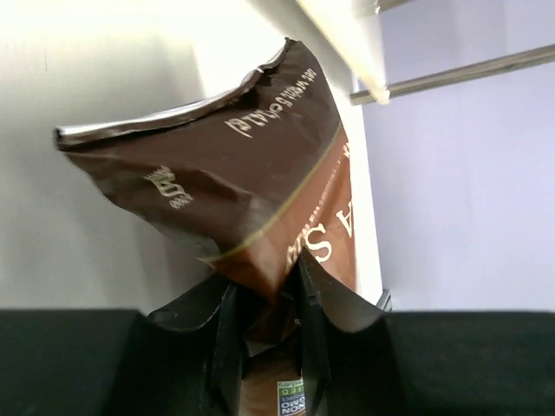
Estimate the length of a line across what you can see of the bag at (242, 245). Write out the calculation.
Physical span ≈ 9.1 cm
Endpoints: (188, 105), (280, 344)
Apparent span = √((280 - 188)² + (344 - 105)²) = 256 px
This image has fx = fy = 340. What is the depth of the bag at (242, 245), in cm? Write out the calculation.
Depth = focal length × physical span / apparent span = 340 × 9.1 / 256 = 12.1 cm
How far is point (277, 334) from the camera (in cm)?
11.8
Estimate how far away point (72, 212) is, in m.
0.14
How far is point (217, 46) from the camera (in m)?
0.25
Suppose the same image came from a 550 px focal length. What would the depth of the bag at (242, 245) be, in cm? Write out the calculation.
Depth = focal length × physical span / apparent span = 550 × 9.1 / 256 = 19.6 cm
